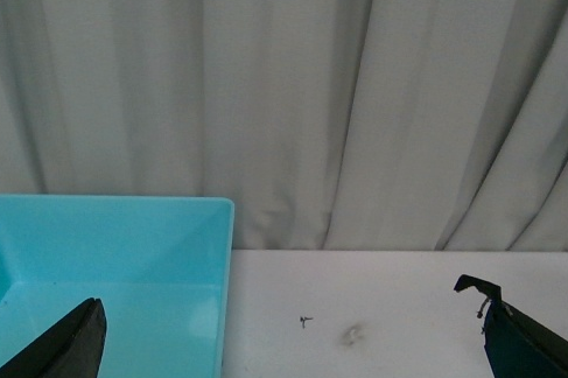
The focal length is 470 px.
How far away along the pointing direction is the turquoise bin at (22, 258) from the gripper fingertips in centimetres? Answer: 30.4 centimetres
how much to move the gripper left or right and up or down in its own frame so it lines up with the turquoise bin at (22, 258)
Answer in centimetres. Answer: 23.3 centimetres to the left / 21.4 centimetres down
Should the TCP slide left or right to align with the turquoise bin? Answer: left
